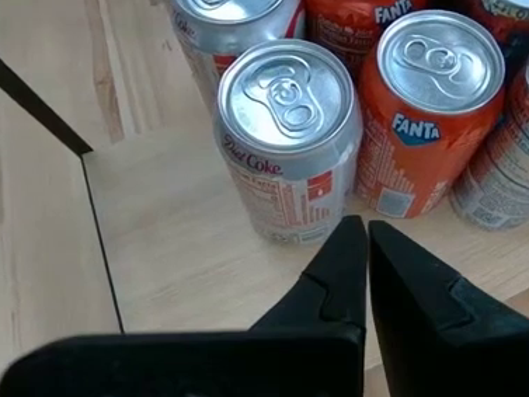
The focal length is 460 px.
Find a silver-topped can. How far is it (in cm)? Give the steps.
Position in the image: (288, 122)
Opposite edges: (218, 140), (359, 140)
Apparent size = 359 - 218 = 141 px
Actual size ≈ 5.7 cm
Distance from the camera = focal length * actual size / apparent size = 460 * 5.7 / 141 = 18.6 cm
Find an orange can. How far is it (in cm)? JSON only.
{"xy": [431, 79], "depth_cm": 18.8}
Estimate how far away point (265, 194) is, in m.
0.198
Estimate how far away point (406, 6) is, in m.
0.216
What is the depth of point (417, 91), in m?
0.185
